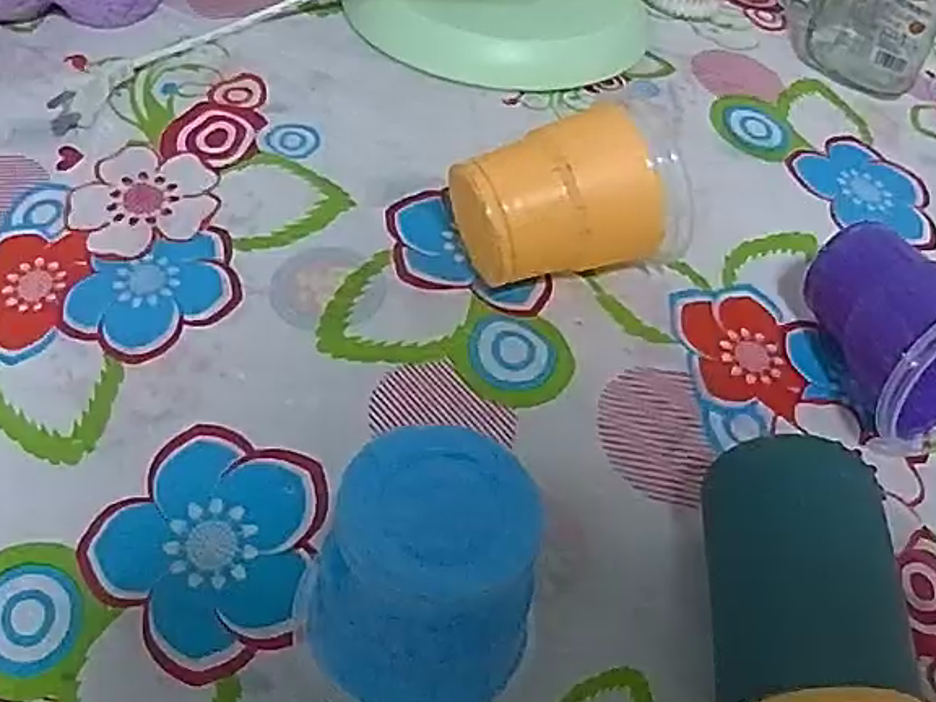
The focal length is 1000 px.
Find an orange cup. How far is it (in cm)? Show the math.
Position in the image: (585, 192)
Edge pixels: (551, 123), (587, 270)
Size in the image = sqrt((587 - 551)**2 + (270 - 123)**2) = 151 px
Actual size ~ 6.1 cm
Distance = focal length * actual size / size in the image = 1000 * 6.1 / 151 = 40.4 cm
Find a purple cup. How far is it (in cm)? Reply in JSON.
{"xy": [920, 338], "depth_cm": 33.3}
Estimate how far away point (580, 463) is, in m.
0.36
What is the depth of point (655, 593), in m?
0.34
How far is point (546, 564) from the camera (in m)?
0.34
